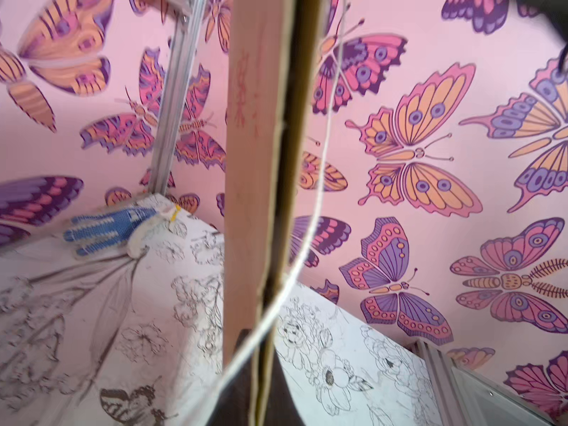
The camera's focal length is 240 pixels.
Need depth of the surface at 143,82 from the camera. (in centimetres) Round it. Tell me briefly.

Roughly 46 cm.

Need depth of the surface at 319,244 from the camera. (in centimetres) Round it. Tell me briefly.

Roughly 56 cm.

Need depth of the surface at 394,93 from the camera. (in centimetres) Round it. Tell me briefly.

Roughly 44 cm.

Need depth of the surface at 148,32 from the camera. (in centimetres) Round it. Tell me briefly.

Roughly 42 cm.

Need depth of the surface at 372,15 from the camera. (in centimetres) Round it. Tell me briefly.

Roughly 41 cm.

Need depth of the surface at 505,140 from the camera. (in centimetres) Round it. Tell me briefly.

Roughly 43 cm.

